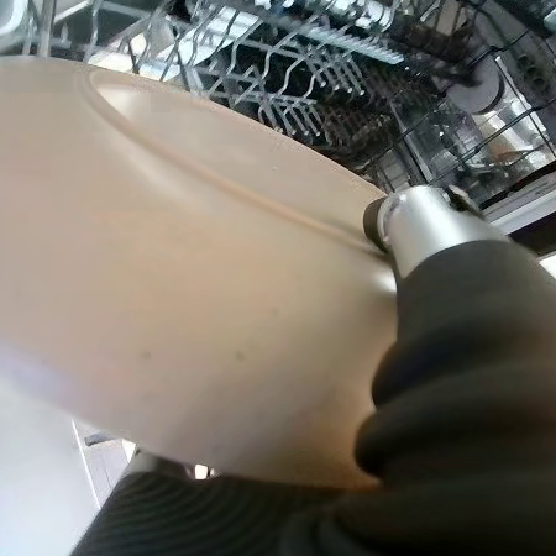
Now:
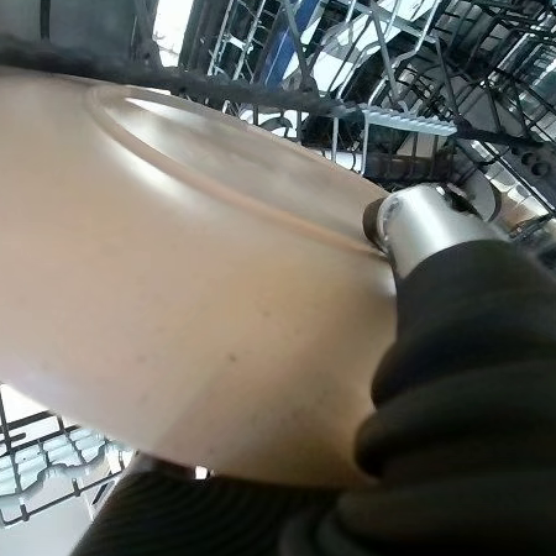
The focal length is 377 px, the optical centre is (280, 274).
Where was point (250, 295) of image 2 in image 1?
moved
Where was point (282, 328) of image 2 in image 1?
moved
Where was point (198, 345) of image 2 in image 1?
moved
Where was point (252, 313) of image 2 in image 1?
moved
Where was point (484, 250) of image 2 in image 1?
on the gripper
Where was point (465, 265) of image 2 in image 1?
on the gripper
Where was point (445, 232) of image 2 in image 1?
on the gripper
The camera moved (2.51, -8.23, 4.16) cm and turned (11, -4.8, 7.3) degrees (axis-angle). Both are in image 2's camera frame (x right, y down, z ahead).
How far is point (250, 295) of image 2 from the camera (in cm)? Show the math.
Match in image 1: it moved, so can't triangulate
Depth by eye ≈ 8.3 cm
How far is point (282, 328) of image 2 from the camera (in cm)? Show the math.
Match in image 1: it moved, so can't triangulate
Depth by eye ≈ 8.2 cm
